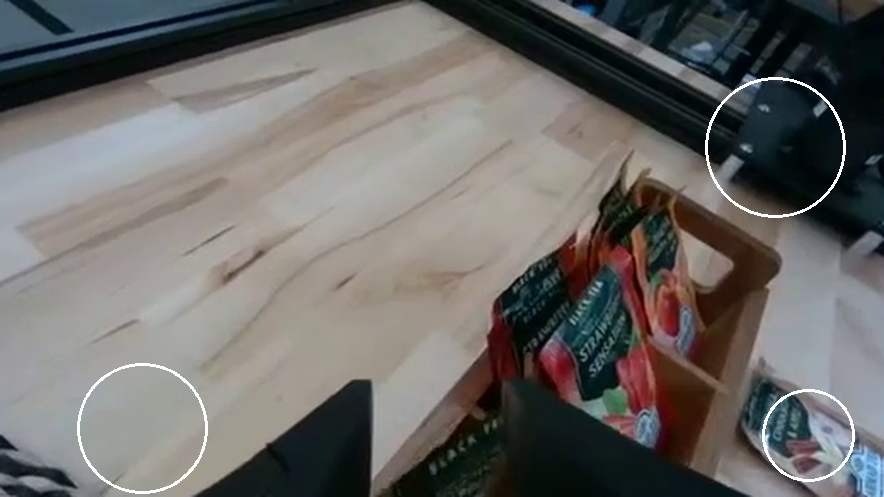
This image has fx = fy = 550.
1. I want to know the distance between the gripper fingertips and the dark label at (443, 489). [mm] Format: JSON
{"estimate_mm": 19}
